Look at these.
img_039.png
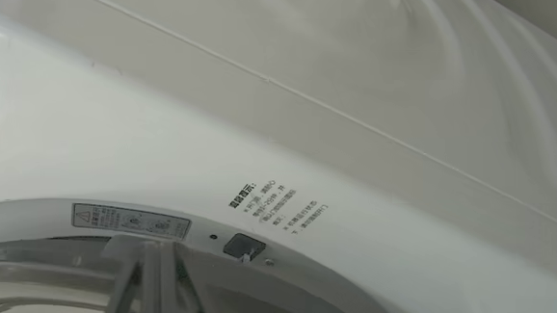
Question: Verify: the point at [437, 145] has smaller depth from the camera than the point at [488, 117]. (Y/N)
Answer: Y.

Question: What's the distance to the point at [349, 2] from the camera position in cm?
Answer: Its depth is about 34.9 cm.

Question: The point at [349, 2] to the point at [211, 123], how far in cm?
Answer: approx 17.9 cm

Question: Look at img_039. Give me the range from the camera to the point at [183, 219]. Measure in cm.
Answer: Somewhere near 25.5 cm.

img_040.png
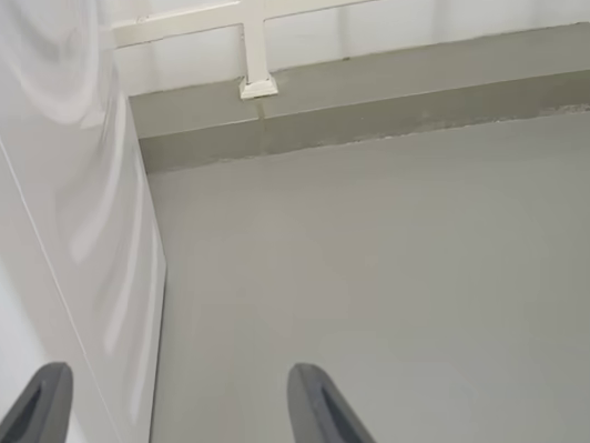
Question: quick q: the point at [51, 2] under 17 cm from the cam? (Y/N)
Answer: N.

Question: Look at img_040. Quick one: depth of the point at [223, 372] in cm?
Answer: About 59.3 cm.

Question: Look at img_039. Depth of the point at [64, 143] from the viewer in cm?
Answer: About 21.8 cm from the camera.

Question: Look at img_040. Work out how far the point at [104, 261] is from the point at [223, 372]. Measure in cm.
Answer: I'd say 22.5 cm.

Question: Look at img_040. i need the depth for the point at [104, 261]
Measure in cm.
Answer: I'd say 42.9 cm.

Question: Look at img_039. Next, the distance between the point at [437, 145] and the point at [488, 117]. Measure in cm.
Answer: I get 7.7 cm.

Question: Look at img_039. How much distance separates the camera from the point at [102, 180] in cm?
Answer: About 23.6 cm.

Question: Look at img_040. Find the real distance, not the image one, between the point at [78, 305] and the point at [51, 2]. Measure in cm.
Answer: Around 21.6 cm, point to point.

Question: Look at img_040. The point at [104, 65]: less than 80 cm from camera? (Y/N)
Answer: Y.

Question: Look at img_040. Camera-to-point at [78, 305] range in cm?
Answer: The depth is 35.0 cm.

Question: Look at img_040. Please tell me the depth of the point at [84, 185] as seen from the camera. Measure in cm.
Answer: 40.6 cm from the camera.

